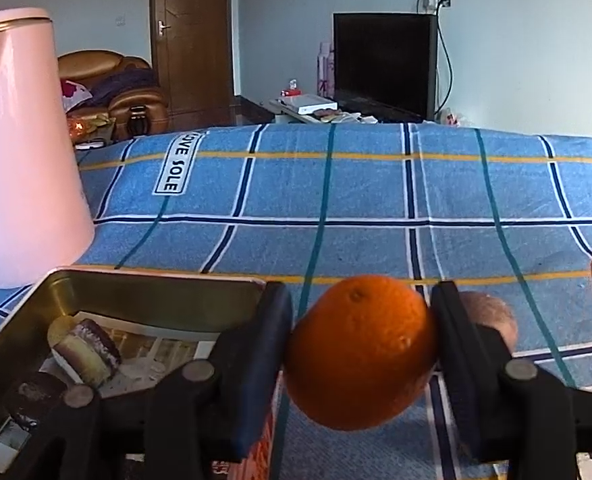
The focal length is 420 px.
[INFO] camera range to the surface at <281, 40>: 119.4 in.
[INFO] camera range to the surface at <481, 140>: 15.2 in.
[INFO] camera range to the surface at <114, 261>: 13.0 in.
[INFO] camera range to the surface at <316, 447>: 7.0 in.
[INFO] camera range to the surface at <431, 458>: 6.5 in.
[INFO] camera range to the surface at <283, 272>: 12.0 in.
